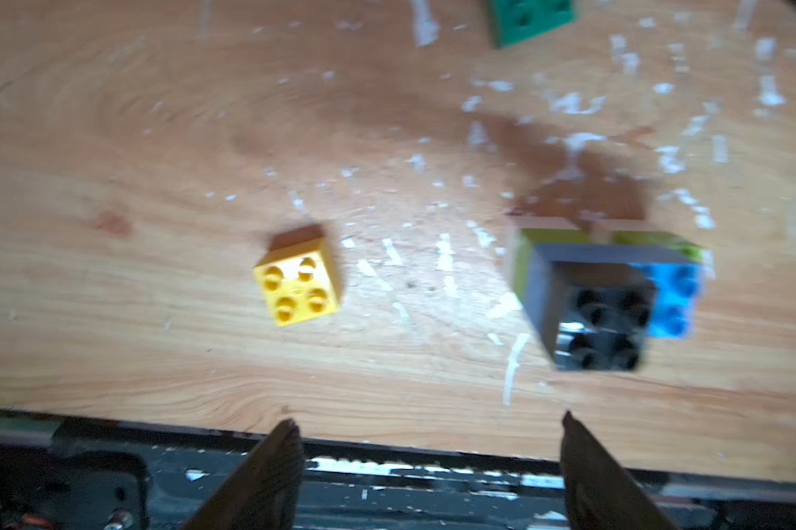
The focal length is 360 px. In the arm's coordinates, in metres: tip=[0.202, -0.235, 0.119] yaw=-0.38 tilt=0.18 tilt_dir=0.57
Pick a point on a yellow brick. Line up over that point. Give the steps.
Yellow brick: at (295, 273)
Spot straight below the gripper: (404, 266)
Gap right in the picture ≈ -0.053 m
Gap up in the picture ≈ 0.008 m
Picture right, in the arm's axes = (cos(yaw), sin(yaw)) = (cos(-0.38), sin(-0.38)) = (0.929, -0.371)
Picture up, in the arm's axes = (-sin(yaw), cos(yaw)) = (0.371, 0.929)
Move = gap right × picture right + gap up × picture up = -0.053 × (0.929, -0.371) + 0.008 × (0.371, 0.929) = (-0.046, 0.027) m
Goal = tip + move = (0.202, -0.235) + (-0.046, 0.027) = (0.156, -0.208) m
Length of the move = √((-0.046)² + 0.027²) = 0.053 m
Lined up before moving (within 0.02 m)? 0.053 ≥ 0.02, so no
